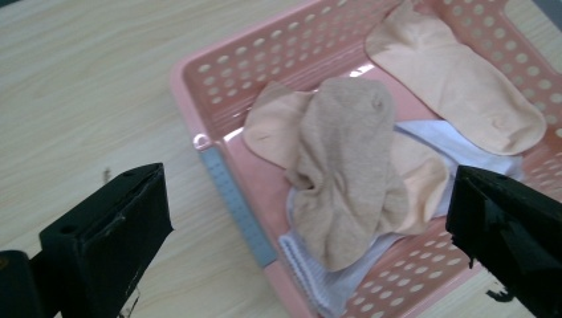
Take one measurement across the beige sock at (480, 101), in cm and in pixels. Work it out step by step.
Real span ≈ 17.7 cm
Edge pixels: (385, 22), (533, 144)
Span in the image = √((533 - 385)² + (144 - 22)²) = 192 px
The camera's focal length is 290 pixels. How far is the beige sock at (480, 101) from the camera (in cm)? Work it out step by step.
Distance from the camera = focal length × real span / span in the image = 290 × 17.7 / 192 = 26.7 cm
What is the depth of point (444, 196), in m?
0.245
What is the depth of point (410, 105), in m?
0.281
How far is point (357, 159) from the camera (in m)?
0.226
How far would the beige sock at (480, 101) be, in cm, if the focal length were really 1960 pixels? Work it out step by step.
Distance from the camera = focal length × real span / span in the image = 1960 × 17.7 / 192 = 180.7 cm
